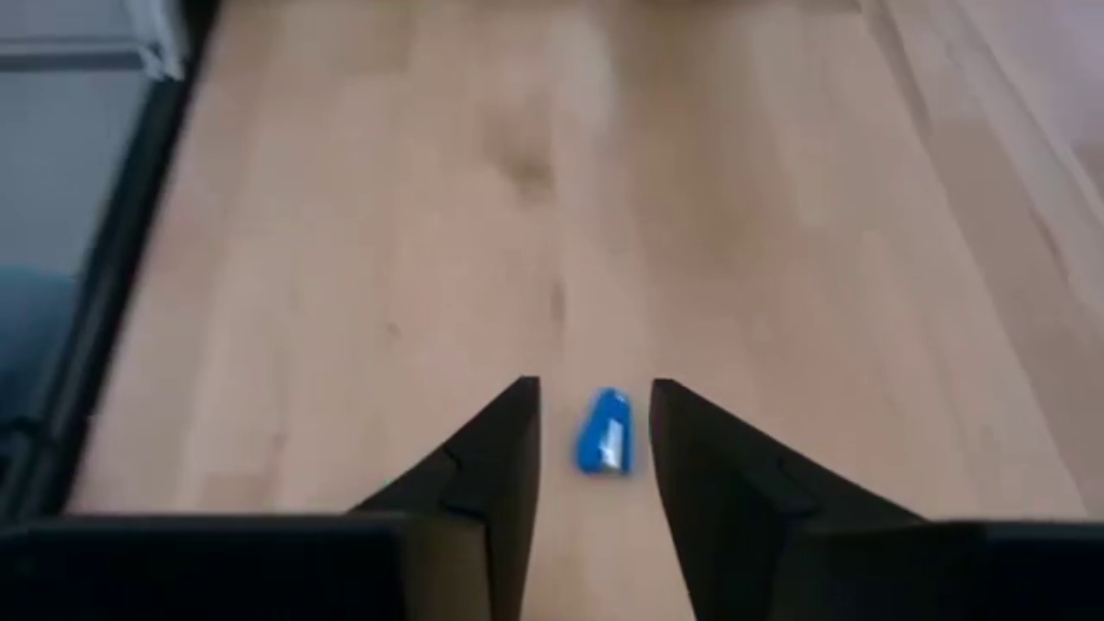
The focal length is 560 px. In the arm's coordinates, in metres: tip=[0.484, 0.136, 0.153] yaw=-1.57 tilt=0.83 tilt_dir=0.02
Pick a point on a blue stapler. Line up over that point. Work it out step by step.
Blue stapler: pixel (602, 430)
Going straight down, the gripper lands at: (580, 516)
Gap right in the image ≈ 0.011 m
Gap up in the image ≈ 0.037 m
Image right, in the arm's axes = (cos(yaw), sin(yaw)) = (cos(-1.57), sin(-1.57)) = (0.001, -1.000)
Image up, in the arm's axes = (-sin(yaw), cos(yaw)) = (1.000, 0.001)
Move = gap right · image right + gap up · image up = 0.011 · (0.001, -1.000) + 0.037 · (1.000, 0.001) = (0.037, -0.011) m
Goal = tip + move = (0.484, 0.136) + (0.037, -0.011) = (0.521, 0.125) m
Length of the move = √(0.037² + (-0.011)²) = 0.039 m
Already lined up (within 0.02 m)? 0.039 ≥ 0.02, so no
